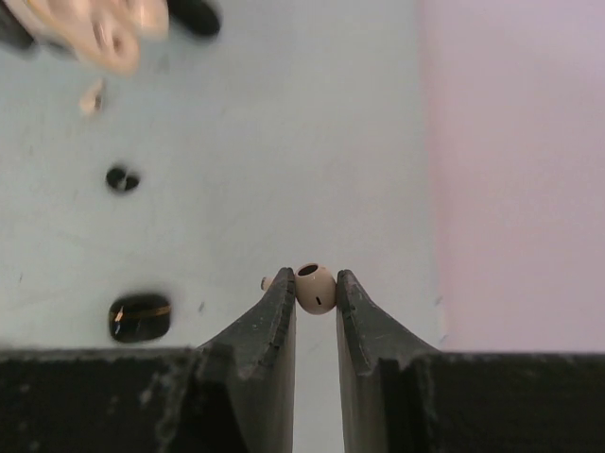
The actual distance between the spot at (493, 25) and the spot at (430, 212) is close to 30.3cm.
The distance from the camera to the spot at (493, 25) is 56.4cm.
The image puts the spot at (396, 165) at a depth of 62.8cm.
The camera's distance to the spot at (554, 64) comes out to 52.5cm.
